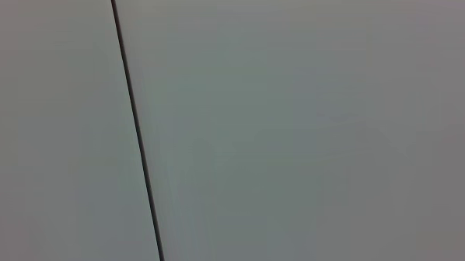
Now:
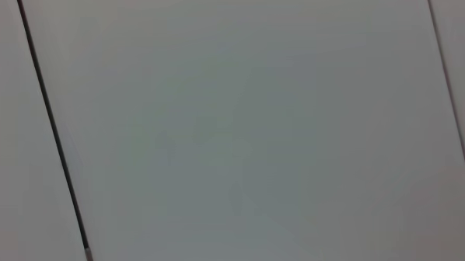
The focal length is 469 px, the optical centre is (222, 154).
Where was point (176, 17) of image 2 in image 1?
[275, 142]
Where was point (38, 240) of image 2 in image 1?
out of view
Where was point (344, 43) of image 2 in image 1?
[440, 165]
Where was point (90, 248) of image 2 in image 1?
out of view
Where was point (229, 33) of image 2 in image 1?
[324, 155]
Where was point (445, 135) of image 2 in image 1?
out of view
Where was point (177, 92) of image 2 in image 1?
[274, 213]
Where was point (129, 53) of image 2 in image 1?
[230, 175]
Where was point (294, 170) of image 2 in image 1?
out of view
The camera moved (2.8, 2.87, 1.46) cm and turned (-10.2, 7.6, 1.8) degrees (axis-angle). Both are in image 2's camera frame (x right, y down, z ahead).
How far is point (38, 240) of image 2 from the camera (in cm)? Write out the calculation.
In image 1: out of view, so can't triangulate
Depth by eye: about 34.5 cm
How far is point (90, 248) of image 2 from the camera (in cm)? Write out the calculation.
In image 1: out of view, so can't triangulate
Depth by eye: about 35.9 cm
